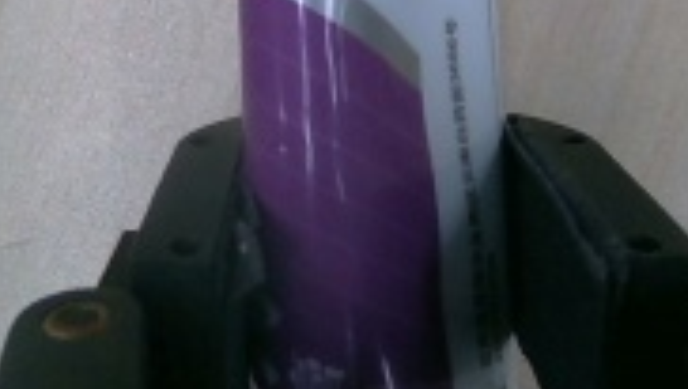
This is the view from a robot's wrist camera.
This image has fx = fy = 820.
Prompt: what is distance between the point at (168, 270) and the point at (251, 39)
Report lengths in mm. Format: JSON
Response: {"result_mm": 27}

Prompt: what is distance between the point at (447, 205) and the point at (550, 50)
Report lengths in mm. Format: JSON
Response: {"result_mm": 37}

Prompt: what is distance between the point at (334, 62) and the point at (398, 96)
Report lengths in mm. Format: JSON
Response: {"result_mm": 7}

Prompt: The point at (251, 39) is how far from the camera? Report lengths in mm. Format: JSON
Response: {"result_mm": 84}

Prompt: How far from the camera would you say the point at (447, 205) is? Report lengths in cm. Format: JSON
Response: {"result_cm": 8.5}

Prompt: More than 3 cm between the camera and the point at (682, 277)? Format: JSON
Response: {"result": true}

